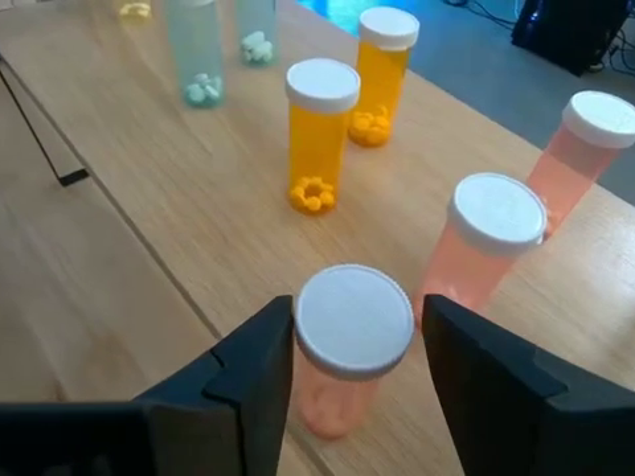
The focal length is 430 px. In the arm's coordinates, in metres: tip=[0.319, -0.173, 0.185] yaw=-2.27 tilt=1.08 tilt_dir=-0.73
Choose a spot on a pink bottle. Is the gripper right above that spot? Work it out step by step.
Pink bottle: at (348, 347)
Going straight down, the gripper lands at: (366, 311)
Gap right in the picture ≈ -0.005 m
Gap up in the picture ≈ -0.012 m
Picture right, in the arm's axes = (cos(yaw), sin(yaw)) = (cos(-2.27), sin(-2.27)) = (-0.644, -0.765)
Picture up, in the arm's axes = (-sin(yaw), cos(yaw)) = (0.765, -0.644)
Move = gap right × picture right + gap up × picture up = -0.005 × (-0.644, -0.765) + (-0.012) × (0.765, -0.644) = (-0.006, 0.012) m
Goal = tip + move = (0.319, -0.173) + (-0.006, 0.012) = (0.313, -0.161) m
Distance to move = √((-0.006)² + 0.012²) = 0.013 m
Lined up (within 0.02 m)? 0.013 < 0.02, so yes
